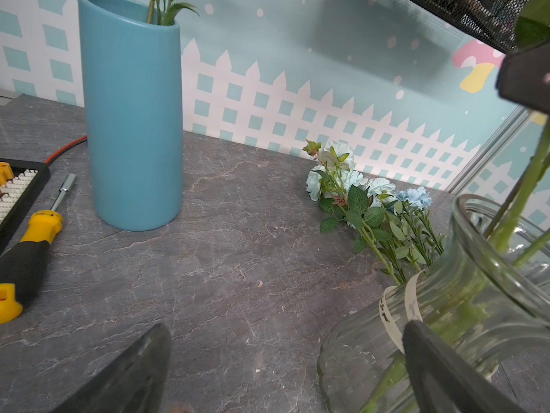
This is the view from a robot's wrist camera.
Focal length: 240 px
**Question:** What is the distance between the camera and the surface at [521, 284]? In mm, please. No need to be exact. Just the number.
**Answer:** 103

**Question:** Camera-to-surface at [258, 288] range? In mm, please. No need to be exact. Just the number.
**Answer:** 307

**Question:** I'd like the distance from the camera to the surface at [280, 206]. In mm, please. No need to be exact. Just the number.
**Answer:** 437

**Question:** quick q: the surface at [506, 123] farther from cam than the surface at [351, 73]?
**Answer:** Yes.

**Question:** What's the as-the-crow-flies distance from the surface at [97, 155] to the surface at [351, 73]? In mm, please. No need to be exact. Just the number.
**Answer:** 510

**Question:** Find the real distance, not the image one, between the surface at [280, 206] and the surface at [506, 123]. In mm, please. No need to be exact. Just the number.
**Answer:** 765

